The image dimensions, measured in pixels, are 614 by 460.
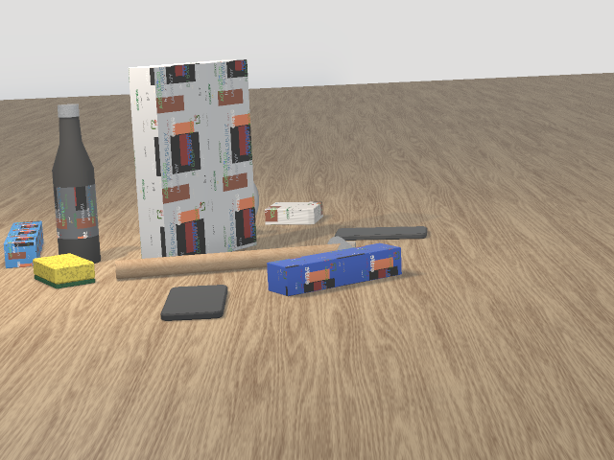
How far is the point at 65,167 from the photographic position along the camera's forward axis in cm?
173.6

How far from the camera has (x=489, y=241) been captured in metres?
1.799

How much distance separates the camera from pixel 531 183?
93.89 inches

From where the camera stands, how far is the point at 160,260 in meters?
1.651

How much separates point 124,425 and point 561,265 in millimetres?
759

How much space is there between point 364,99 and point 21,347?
3.847m

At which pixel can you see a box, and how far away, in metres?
(23, 244), 1.763 metres

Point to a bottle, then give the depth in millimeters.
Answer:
(75, 191), 1740 millimeters

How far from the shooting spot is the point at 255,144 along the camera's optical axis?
3400 millimetres

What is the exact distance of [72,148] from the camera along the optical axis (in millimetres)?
1741

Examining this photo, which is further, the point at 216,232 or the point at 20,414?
the point at 216,232

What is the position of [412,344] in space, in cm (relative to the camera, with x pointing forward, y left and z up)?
(125.8, -10.9, -11.9)

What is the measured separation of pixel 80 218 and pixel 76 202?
2.4 cm

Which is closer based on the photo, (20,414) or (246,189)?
(20,414)

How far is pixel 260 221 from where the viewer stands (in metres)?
2.075

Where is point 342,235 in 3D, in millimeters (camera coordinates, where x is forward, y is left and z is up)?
(1863, -55, -8)

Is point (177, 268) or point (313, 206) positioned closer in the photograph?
point (177, 268)

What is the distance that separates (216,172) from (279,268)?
313mm

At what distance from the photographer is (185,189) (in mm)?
1727
